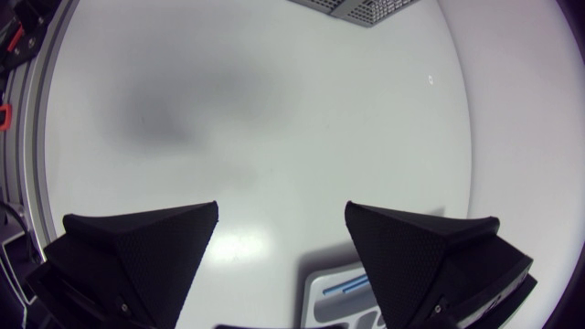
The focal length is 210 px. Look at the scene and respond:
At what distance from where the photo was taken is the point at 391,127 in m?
0.272

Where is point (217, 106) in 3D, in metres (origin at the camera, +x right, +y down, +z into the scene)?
(-0.064, -0.045, 0.187)

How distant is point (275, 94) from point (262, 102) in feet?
0.055

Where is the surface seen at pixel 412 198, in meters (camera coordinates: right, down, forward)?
(0.216, 0.075, 0.296)

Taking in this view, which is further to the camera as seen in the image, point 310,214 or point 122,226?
point 310,214

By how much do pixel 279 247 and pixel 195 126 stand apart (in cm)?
15.1

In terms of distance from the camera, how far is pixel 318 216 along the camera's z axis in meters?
0.227

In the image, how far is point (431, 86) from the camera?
32.9 centimetres

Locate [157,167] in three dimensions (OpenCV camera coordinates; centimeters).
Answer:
(-11.6, 1.3, 16.6)

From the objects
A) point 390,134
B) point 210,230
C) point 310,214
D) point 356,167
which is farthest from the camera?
point 390,134

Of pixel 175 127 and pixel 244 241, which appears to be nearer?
pixel 175 127

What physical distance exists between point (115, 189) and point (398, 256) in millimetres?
222

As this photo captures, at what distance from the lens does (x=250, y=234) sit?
0.651 feet

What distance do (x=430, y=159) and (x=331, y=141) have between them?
0.781ft

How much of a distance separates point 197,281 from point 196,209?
0.150 metres

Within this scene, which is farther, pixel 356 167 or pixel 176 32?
pixel 356 167

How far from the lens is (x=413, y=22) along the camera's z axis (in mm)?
323

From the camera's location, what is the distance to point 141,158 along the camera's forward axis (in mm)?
160

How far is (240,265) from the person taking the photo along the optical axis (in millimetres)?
194

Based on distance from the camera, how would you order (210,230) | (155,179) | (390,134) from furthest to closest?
(390,134) → (155,179) → (210,230)

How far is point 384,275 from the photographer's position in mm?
69

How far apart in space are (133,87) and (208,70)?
7.9cm

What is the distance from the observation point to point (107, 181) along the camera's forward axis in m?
0.146
